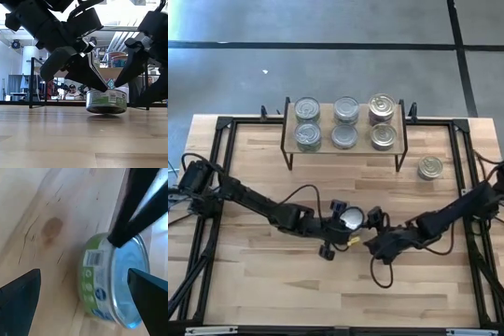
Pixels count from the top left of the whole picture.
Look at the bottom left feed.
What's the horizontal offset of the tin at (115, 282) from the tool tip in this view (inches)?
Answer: 0.9 inches right
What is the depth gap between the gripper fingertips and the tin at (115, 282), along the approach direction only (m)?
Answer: 0.007 meters
